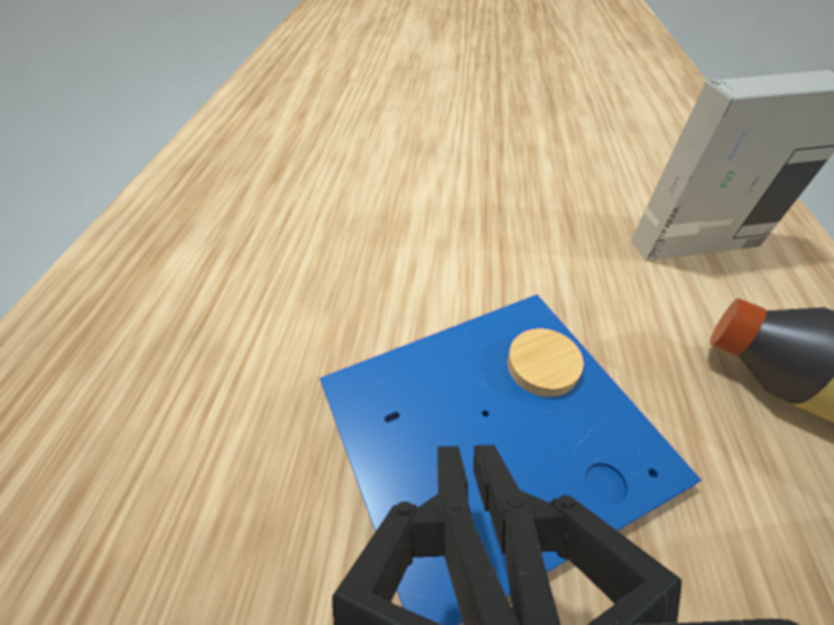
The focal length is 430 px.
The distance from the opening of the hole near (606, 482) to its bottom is 3 mm.
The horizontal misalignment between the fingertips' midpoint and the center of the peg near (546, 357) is 87 mm.
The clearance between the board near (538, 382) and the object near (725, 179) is 97 mm.
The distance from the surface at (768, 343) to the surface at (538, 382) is 119 mm.
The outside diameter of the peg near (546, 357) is 40 mm.
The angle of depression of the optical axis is 50 degrees.
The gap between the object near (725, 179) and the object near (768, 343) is 68 mm.
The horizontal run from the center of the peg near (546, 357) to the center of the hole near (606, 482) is 68 mm.
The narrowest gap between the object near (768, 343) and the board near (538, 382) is 59 mm.
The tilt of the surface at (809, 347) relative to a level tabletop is 48 degrees.
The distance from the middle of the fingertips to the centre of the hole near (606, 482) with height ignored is 70 mm.
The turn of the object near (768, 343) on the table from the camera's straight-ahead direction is 53 degrees.
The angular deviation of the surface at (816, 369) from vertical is 31 degrees.
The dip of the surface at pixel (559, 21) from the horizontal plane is 0 degrees.
